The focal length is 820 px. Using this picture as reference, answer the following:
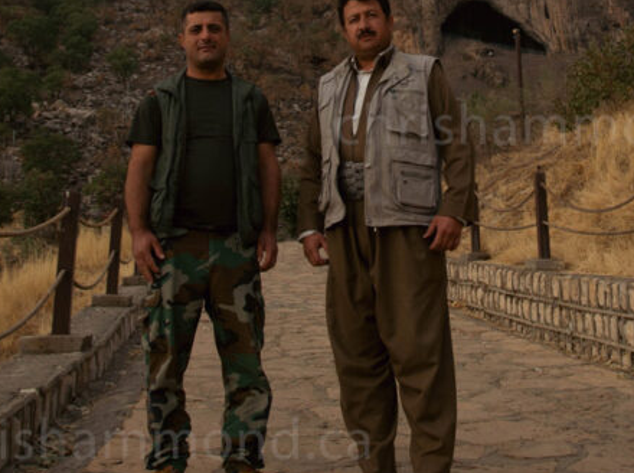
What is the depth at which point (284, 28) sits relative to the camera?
45630 millimetres

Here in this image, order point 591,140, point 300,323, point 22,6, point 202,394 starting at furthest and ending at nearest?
point 22,6 > point 591,140 > point 300,323 > point 202,394

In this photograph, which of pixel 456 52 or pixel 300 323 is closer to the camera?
pixel 300 323

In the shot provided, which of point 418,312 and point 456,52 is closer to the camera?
point 418,312

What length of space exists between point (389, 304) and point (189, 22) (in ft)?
4.33

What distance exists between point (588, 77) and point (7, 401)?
13.2 metres

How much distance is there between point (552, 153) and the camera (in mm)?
13522

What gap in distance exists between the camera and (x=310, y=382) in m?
5.64

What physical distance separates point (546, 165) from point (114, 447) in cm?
984

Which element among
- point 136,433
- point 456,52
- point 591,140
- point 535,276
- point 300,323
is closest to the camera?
point 136,433

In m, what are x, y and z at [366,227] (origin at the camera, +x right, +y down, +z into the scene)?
(0.18, -0.04, 2.90)

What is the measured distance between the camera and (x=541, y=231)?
7.59 metres

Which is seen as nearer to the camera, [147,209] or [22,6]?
[147,209]

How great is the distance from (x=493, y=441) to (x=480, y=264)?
554 cm

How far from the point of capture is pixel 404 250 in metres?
2.81

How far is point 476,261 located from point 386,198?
695 centimetres

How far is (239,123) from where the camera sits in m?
3.08

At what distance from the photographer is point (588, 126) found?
1398 centimetres

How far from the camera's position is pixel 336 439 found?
415 cm

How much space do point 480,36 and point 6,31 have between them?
27.0 metres

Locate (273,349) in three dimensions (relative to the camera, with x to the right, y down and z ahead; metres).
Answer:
(-0.34, 0.93, 7.18)

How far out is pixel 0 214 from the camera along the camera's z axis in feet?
53.3

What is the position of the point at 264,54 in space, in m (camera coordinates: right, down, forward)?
(-2.67, -9.66, 43.27)
